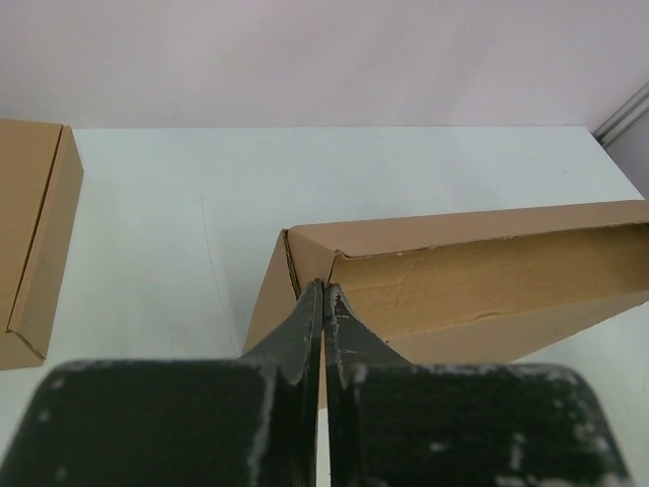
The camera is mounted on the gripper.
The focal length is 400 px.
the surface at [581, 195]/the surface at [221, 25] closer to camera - The surface at [221, 25]
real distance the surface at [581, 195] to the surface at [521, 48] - 9.2 in
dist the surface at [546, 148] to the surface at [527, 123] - 2.0 in
